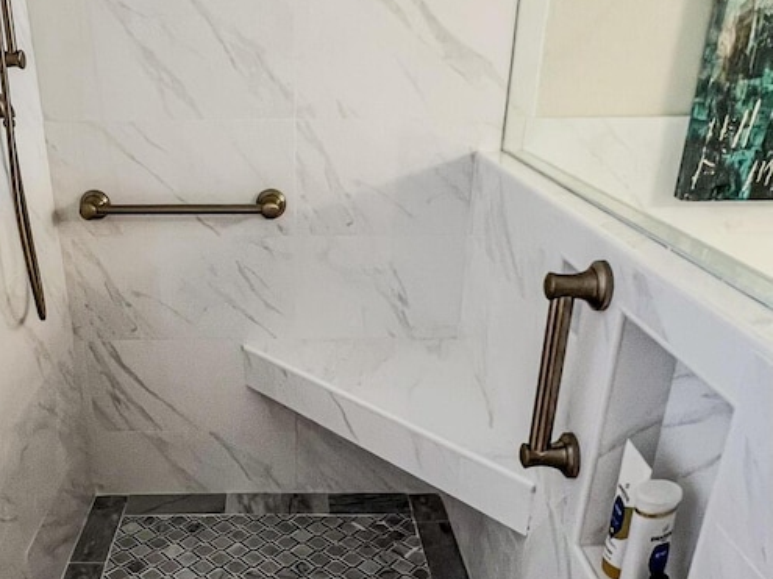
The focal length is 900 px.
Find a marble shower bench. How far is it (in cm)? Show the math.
Pixel: (403, 414)
Edge pixels: (247, 345), (531, 481)
Apparent span = sqrt((531 - 247)**2 + (481 - 345)**2) = 315 px
Real span ~ 61.1 cm
Depth = focal length * real span / apparent span = 900 * 61.1 / 315 = 174.6 cm
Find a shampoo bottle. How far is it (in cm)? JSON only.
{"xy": [622, 511], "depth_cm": 112.6}
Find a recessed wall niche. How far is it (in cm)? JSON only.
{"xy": [667, 445], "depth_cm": 110.7}
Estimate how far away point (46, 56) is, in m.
1.715
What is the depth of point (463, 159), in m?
1.794
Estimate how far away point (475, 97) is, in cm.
174.3
